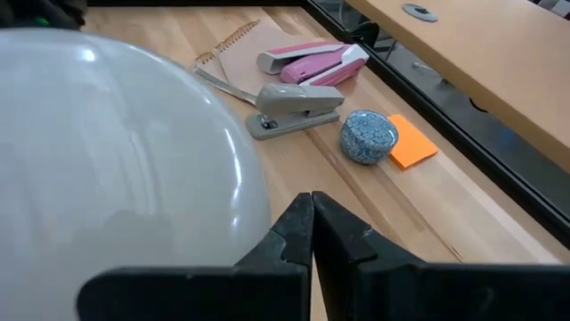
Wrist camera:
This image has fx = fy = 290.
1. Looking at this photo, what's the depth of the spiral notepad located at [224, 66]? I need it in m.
Approx. 0.38m.
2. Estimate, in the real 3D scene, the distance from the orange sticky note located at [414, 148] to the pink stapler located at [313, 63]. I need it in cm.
Approx. 17cm.
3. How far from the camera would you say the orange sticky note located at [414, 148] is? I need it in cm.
Approx. 36cm.
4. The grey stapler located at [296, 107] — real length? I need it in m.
Approx. 0.11m.
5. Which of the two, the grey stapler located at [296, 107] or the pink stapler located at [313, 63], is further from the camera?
The pink stapler.
